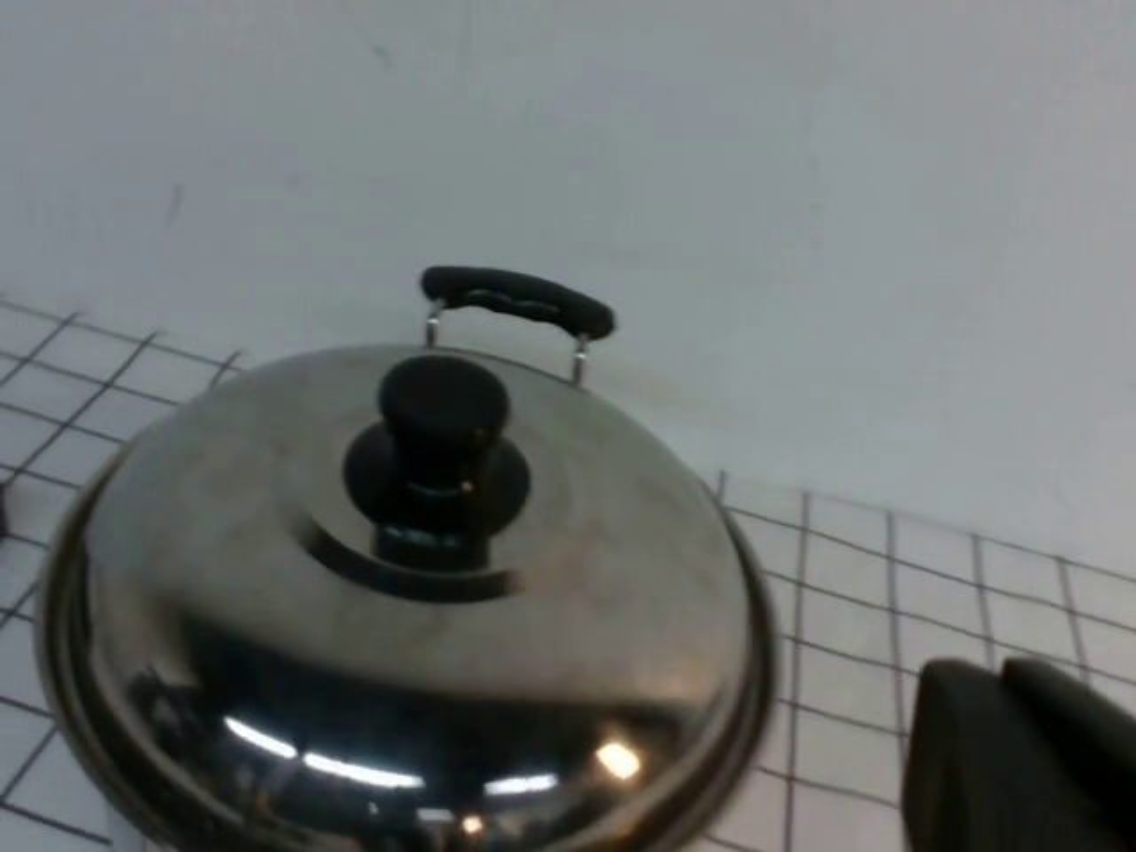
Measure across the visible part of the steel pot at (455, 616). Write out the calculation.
True size ≈ 22.8 cm
Edge pixels: (48, 560), (753, 560)
Apparent size = 753 - 48 = 705 px
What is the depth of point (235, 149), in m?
0.533
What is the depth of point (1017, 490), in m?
0.572
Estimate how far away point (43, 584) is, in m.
0.320
